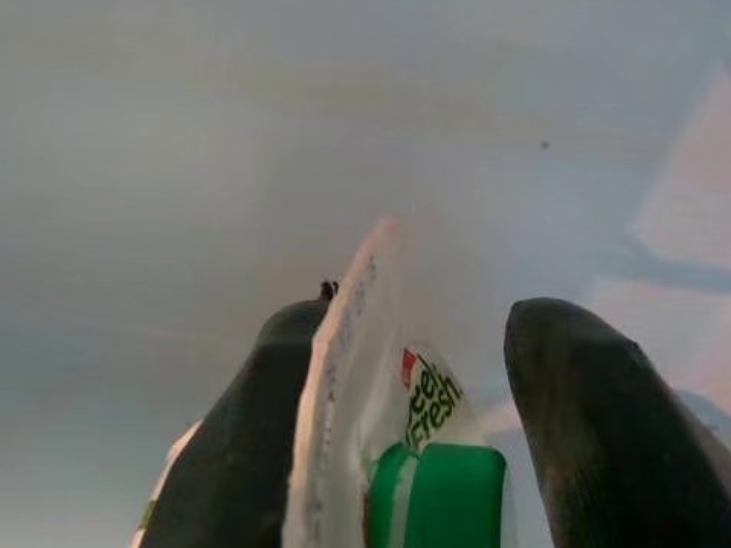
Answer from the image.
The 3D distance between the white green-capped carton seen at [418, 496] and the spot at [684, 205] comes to 3.9 inches.
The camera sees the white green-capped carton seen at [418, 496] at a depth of 3.1 inches.
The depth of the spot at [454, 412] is 5.0 inches.
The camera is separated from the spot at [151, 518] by 2.6 inches.
